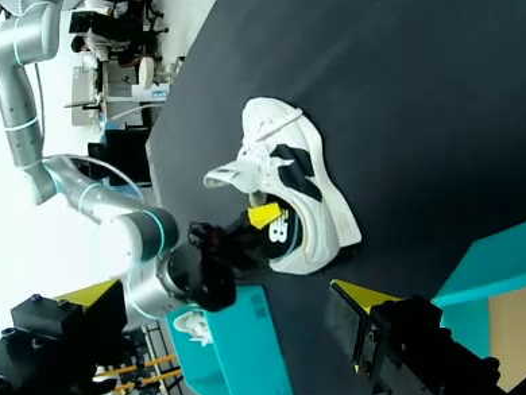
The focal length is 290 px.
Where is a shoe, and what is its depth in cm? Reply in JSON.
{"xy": [278, 163], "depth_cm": 36.3}
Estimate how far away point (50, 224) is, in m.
2.827
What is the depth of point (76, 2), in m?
0.660
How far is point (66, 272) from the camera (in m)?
2.750
